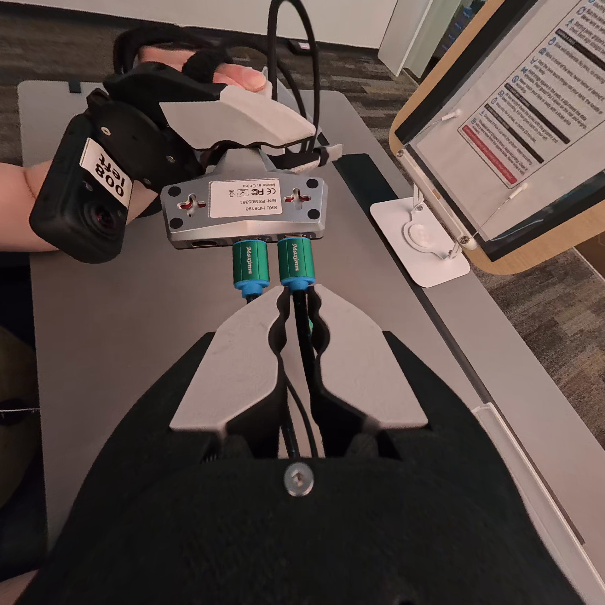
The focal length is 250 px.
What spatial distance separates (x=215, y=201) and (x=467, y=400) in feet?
1.582

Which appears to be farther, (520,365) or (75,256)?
(520,365)

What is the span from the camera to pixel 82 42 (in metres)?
1.721

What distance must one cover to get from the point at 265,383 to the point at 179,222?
0.347 ft

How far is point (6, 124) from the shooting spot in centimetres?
129.9

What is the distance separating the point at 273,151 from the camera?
0.188 metres

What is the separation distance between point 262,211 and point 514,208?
382mm

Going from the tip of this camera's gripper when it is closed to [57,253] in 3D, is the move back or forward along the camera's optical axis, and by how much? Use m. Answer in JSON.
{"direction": "forward", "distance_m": 0.223}

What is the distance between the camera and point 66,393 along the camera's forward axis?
0.989 ft

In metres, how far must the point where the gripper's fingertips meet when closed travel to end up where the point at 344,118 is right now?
0.767

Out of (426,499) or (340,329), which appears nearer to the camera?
(426,499)

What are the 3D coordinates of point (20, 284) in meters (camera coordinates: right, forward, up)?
(-0.517, 0.464, 0.033)

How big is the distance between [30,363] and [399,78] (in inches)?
146.37

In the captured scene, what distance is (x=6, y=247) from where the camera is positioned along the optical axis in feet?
1.050

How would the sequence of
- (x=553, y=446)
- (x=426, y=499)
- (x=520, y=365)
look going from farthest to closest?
(x=520, y=365)
(x=553, y=446)
(x=426, y=499)

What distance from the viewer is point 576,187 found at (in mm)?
302

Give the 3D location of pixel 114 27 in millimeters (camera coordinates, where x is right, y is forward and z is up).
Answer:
(-1398, 1887, 2047)

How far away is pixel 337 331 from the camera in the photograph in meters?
0.095

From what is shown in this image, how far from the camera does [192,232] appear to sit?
0.135m

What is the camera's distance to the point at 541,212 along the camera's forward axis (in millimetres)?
327

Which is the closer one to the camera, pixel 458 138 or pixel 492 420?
pixel 492 420

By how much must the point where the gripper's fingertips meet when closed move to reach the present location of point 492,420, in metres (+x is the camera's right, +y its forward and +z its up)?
(0.236, 0.168, -0.153)

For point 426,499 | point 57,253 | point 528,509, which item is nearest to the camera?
point 426,499

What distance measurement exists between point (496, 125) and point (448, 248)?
0.255 metres

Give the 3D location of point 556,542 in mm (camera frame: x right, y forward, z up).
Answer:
(281, 280, -264)

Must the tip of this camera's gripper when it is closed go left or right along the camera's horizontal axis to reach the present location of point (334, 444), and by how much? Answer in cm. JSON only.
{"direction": "right", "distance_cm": 4.4}

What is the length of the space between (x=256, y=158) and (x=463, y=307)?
50.9 centimetres
